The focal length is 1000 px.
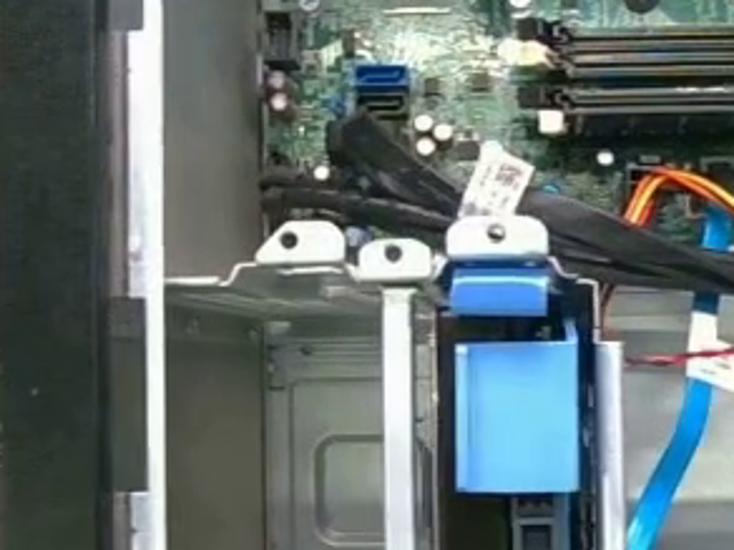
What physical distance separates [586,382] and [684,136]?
5.79 inches

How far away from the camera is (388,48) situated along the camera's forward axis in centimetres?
32.1

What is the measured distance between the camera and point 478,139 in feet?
1.030

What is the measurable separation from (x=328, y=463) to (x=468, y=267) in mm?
169

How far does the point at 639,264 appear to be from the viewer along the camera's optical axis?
24.7 centimetres

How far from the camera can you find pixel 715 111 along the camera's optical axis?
28.4 centimetres

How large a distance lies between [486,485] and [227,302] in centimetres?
10.4

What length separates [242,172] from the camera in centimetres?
29.0

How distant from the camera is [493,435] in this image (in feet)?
0.557

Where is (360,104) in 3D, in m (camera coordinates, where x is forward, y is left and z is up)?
(0.317, 0.001, 0.053)

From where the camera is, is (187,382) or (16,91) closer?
(16,91)

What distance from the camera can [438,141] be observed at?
0.310 metres

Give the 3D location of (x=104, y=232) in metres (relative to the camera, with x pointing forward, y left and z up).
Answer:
(0.168, 0.041, 0.007)

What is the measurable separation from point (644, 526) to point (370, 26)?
0.176 meters

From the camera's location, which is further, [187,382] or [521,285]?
[187,382]

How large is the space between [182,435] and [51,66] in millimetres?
109

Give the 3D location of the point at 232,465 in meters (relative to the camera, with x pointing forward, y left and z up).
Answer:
(0.292, 0.038, -0.055)

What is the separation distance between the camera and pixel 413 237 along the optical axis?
0.263 metres

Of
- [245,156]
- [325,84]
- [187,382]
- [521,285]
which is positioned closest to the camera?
[521,285]

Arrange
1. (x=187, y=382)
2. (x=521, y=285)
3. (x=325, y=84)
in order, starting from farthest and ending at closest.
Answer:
1. (x=325, y=84)
2. (x=187, y=382)
3. (x=521, y=285)

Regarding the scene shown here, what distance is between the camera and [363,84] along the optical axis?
31.5cm

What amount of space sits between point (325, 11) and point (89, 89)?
169mm

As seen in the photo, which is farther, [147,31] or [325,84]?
[325,84]
